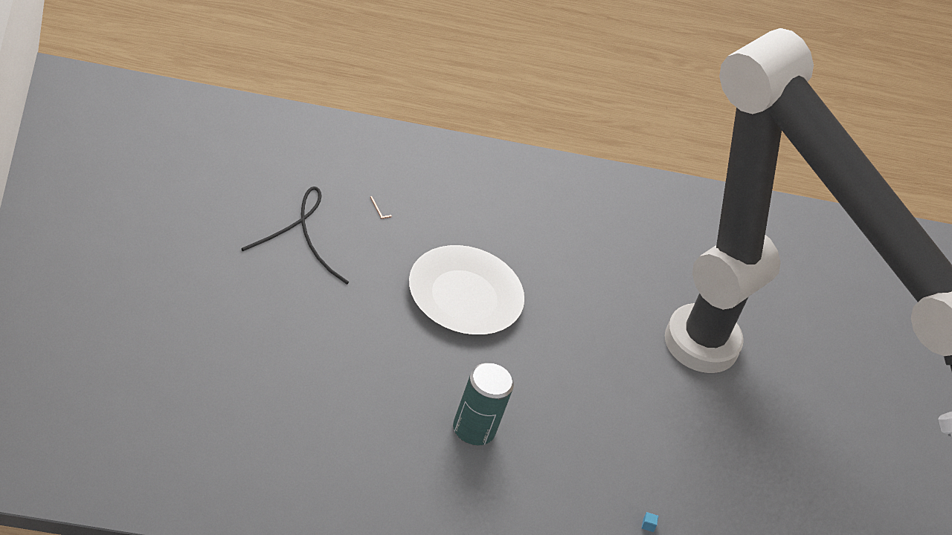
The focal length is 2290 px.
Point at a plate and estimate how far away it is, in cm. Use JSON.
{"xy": [466, 290], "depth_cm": 361.6}
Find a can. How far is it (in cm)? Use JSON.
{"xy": [483, 403], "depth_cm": 333.9}
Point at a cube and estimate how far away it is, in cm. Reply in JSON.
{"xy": [649, 521], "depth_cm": 336.7}
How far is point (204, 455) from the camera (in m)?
3.287
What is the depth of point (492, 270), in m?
3.648
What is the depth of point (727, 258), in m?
3.471
